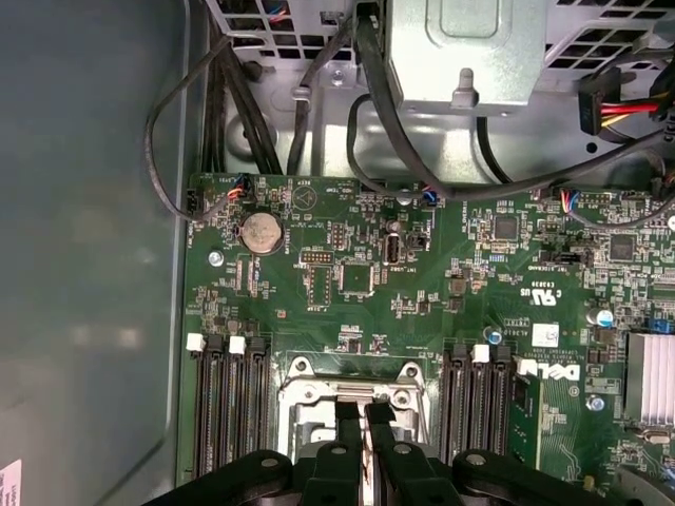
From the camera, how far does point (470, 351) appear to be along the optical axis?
20.2 centimetres

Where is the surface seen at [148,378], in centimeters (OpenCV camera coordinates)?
(-8.5, 5.4, 18.7)

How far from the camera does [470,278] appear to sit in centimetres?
21.0

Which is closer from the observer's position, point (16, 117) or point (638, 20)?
point (16, 117)

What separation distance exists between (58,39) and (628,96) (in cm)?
26.1

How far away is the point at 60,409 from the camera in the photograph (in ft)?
0.424

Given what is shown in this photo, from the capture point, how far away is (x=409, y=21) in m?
0.130

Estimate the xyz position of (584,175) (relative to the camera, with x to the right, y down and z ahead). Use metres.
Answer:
(0.129, -0.044, 0.216)

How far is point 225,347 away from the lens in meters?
0.203

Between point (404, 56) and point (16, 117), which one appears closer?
point (16, 117)

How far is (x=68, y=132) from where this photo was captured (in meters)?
0.127

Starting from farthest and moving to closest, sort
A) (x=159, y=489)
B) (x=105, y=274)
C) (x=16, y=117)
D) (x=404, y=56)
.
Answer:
(x=159, y=489) → (x=105, y=274) → (x=404, y=56) → (x=16, y=117)

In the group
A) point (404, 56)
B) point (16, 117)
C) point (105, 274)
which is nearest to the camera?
point (16, 117)

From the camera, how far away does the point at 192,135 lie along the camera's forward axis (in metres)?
0.217

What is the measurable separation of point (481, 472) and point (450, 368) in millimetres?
105

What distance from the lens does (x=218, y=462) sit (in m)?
0.210

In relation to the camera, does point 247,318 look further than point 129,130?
Yes

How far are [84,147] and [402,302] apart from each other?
0.492 feet

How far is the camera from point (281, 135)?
0.755 ft

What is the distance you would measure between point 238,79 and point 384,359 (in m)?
0.164

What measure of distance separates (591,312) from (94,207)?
0.225 metres

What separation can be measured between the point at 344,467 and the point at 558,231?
16.7 cm

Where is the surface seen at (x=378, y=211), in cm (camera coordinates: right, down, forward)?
(2.0, -2.4, 21.1)
